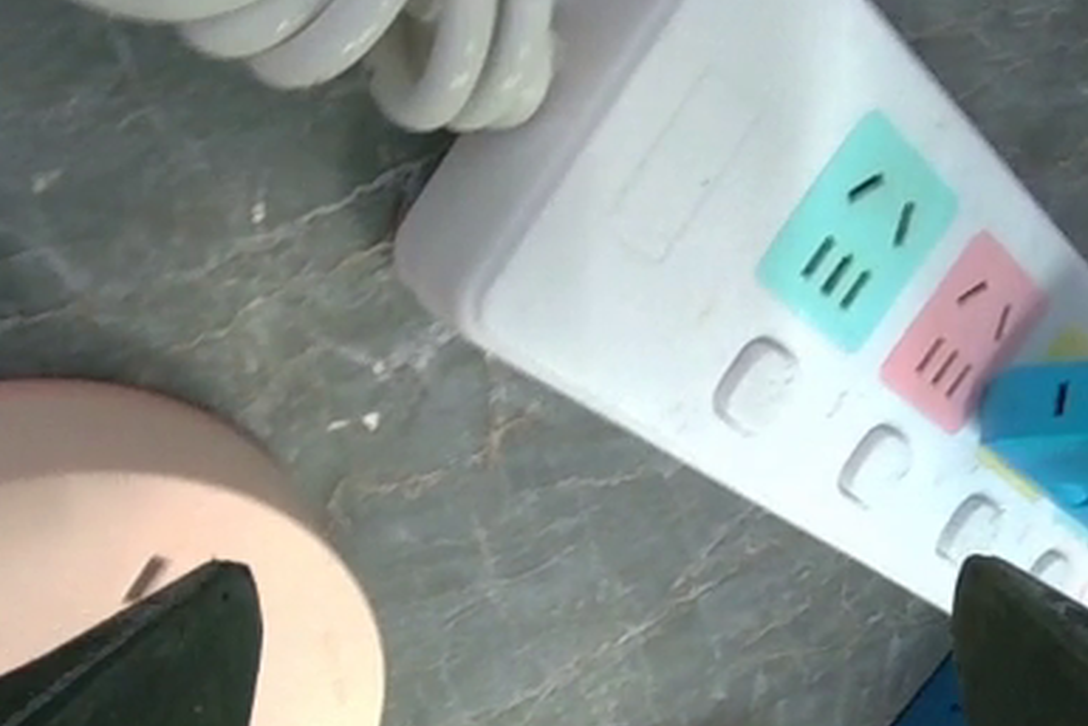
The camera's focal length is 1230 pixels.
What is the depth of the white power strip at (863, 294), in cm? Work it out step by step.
Actual span: about 7.6 cm
Edges: (749, 496), (964, 118)
Span in the image = sqrt((964 - 749)^2 + (496 - 118)^2) = 435 px
Depth = focal length * actual span / span in the image = 1230 * 7.6 / 435 = 21.5 cm
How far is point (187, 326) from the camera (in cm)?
18.7
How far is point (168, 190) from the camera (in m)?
0.176
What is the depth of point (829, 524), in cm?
24.3
